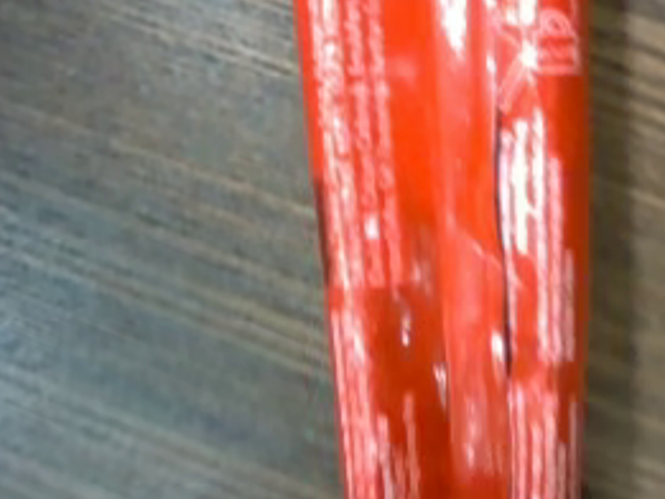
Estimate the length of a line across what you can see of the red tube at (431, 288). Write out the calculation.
Real size ~ 2.6 cm
Edge pixels: (327, 288), (584, 288)
Apparent size = 584 - 327 = 257 px
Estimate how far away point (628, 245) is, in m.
0.090
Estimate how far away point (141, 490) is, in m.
0.108
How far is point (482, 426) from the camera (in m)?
0.084
